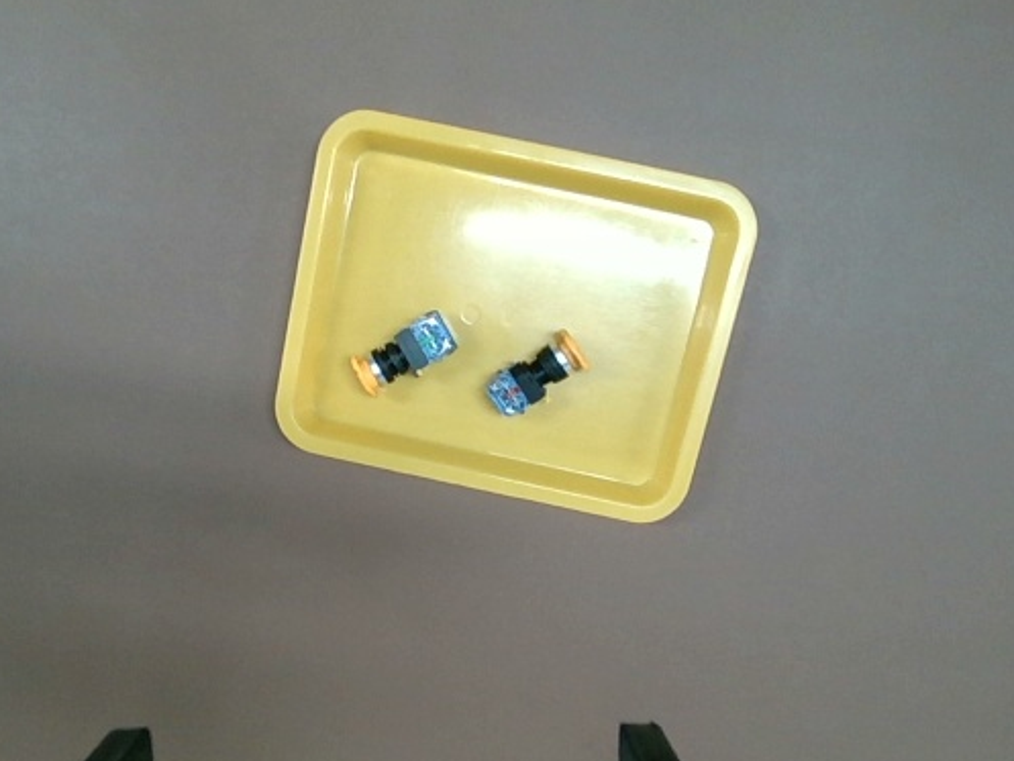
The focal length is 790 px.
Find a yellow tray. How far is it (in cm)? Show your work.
Location: (523, 239)
Edges: (299, 273), (721, 361)
Apparent size = √((721 − 299)² + (361 − 273)²) = 431 px
Actual size ≈ 32.7 cm
Depth = focal length × actual size / apparent size = 790 × 32.7 / 431 = 59.9 cm
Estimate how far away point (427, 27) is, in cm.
59.3
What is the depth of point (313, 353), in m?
0.629
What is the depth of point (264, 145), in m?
0.619
